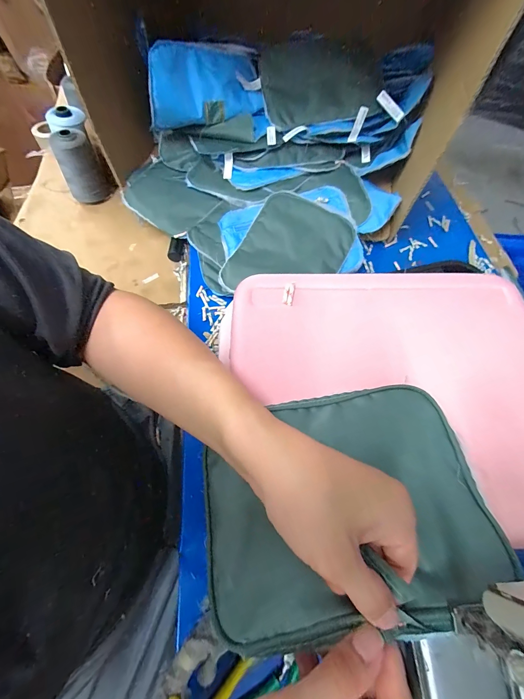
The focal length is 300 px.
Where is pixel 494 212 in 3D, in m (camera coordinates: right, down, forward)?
(1.357, -0.800, 1.731)

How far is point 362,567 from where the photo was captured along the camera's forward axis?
16.0 cm

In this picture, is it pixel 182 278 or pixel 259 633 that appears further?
pixel 182 278

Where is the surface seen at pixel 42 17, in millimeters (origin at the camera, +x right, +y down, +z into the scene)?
(-1260, -1905, 1698)

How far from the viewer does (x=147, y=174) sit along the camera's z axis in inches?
22.88

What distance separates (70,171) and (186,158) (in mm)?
209

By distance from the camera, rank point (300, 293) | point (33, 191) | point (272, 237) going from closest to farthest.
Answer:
point (300, 293) < point (272, 237) < point (33, 191)

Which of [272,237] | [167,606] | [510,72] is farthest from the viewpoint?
[510,72]

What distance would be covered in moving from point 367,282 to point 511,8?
1.007ft

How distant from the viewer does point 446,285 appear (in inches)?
13.17

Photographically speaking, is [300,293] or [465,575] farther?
[300,293]

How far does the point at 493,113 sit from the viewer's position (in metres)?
1.628

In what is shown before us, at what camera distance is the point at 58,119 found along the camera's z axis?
0.530m

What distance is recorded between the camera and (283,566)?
0.209m

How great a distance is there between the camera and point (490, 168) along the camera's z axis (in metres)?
1.704

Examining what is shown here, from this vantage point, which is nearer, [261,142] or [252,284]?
[252,284]

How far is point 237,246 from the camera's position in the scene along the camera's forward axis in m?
0.509

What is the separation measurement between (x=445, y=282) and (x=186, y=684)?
1.566ft

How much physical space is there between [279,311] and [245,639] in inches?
10.64

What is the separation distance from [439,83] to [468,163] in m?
1.750

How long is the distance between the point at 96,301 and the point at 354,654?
309 mm

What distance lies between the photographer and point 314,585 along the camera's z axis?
19.7cm

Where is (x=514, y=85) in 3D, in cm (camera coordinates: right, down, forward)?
(132.0, -137.7, 154.5)
